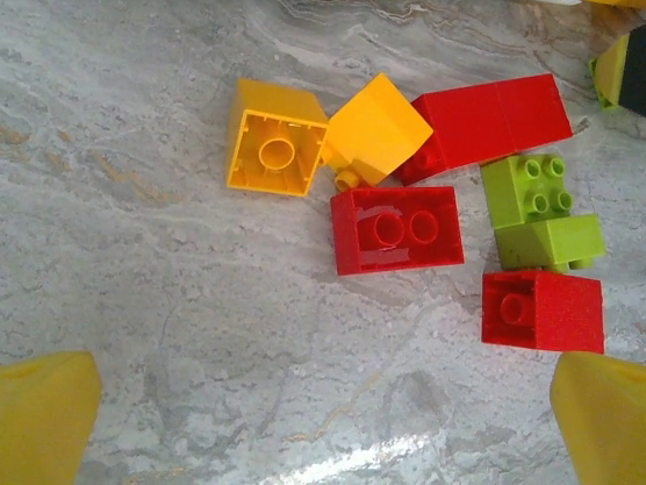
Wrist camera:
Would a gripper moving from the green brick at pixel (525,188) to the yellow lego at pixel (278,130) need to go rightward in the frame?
no
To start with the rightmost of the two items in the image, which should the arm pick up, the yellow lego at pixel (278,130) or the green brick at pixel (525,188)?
the green brick
